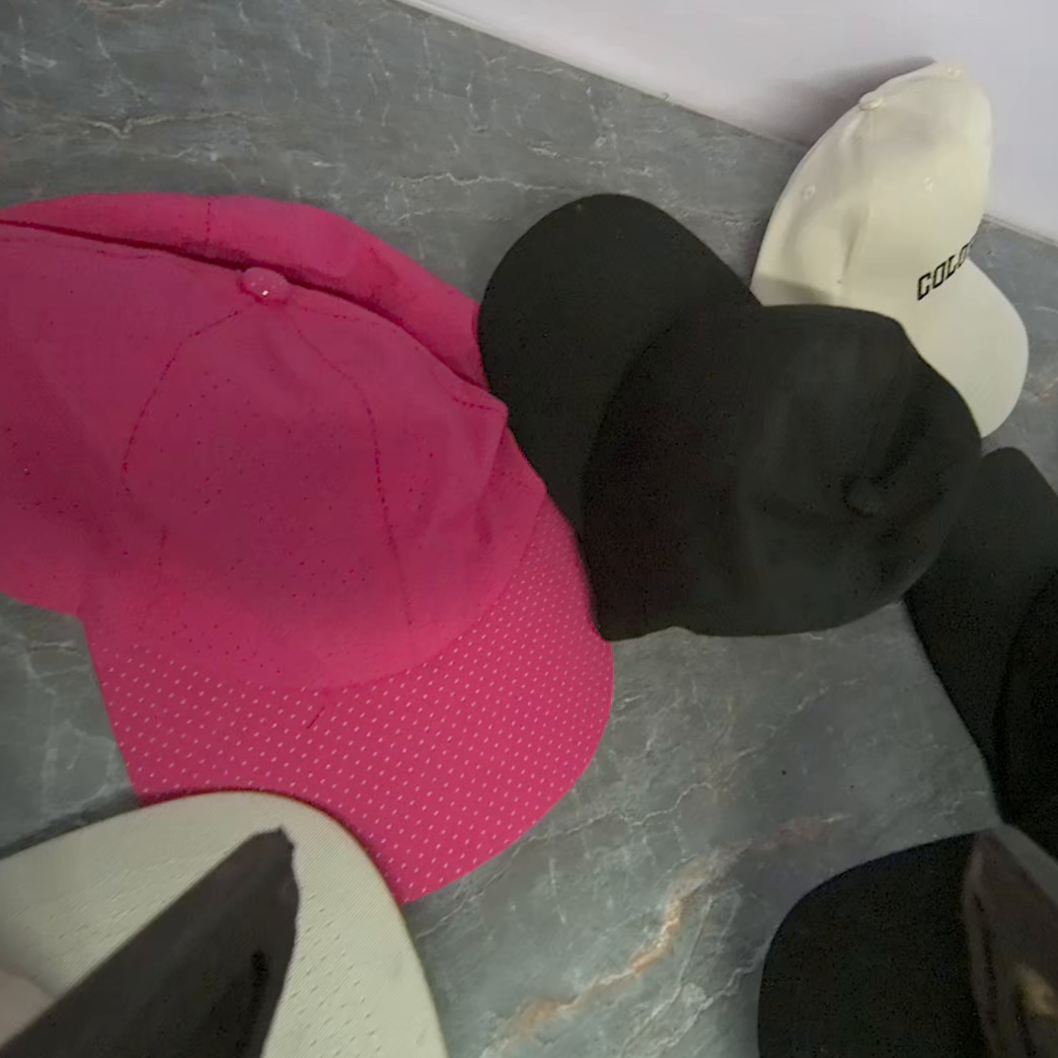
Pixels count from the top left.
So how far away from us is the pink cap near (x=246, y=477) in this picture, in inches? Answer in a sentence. The pink cap near (x=246, y=477) is at a depth of 8.7 inches.
